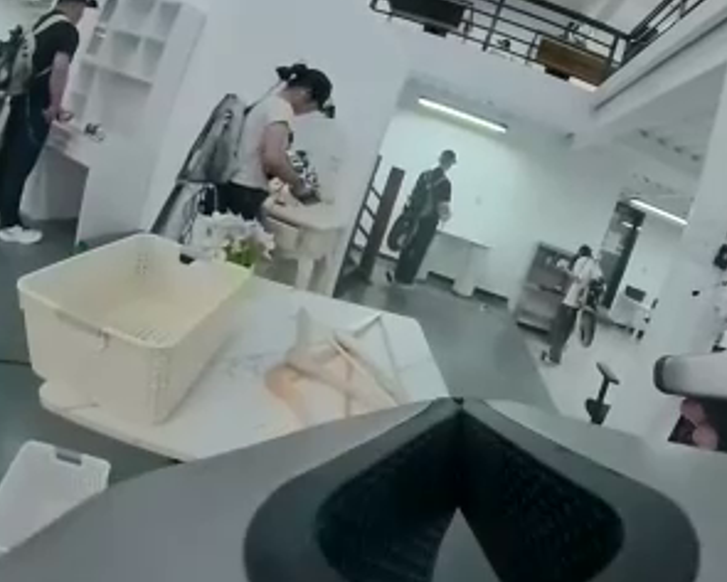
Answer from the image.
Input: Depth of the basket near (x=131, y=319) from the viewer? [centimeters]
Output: approx. 72.2 centimeters
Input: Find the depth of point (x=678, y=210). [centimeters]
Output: approx. 384.0 centimeters
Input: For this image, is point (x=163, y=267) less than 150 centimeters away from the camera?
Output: yes
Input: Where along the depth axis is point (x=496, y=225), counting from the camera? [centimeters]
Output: approx. 451.9 centimeters
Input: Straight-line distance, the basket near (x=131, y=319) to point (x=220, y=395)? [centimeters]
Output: approx. 25.5 centimeters
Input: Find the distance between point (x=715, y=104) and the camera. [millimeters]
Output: approx. 1557 millimeters
